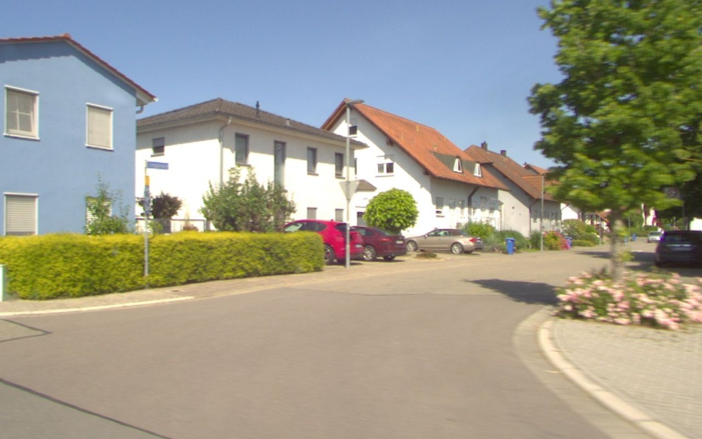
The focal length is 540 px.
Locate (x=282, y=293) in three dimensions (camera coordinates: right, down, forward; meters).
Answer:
(-1.56, 1.60, 12.03)

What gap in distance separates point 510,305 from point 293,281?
586 cm

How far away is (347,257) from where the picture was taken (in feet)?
59.3

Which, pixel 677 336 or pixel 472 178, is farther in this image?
pixel 472 178

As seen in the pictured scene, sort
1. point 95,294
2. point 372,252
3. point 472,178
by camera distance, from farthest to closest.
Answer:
point 472,178 > point 372,252 > point 95,294

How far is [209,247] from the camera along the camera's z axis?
41.7 ft

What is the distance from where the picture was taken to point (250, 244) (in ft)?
45.8

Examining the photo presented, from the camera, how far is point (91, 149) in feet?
51.5

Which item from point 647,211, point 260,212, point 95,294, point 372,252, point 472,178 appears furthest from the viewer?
point 472,178

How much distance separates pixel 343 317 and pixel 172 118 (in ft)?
65.6

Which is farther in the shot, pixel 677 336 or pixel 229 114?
pixel 229 114

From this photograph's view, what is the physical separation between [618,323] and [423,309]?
3019 millimetres

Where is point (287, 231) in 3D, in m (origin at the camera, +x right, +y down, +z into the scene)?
(-2.04, 0.34, 16.91)

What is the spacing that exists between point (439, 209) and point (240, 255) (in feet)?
84.5

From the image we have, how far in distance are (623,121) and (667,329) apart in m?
3.00

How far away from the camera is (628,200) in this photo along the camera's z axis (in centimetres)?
900

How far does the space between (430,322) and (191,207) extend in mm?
15700

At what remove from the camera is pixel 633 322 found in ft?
28.2

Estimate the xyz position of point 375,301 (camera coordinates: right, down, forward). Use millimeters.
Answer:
(457, 1579, 10889)

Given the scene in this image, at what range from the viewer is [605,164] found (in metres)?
9.26

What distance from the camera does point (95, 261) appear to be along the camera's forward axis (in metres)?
10.1

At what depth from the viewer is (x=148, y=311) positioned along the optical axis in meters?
9.07

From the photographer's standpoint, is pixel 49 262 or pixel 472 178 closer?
pixel 49 262
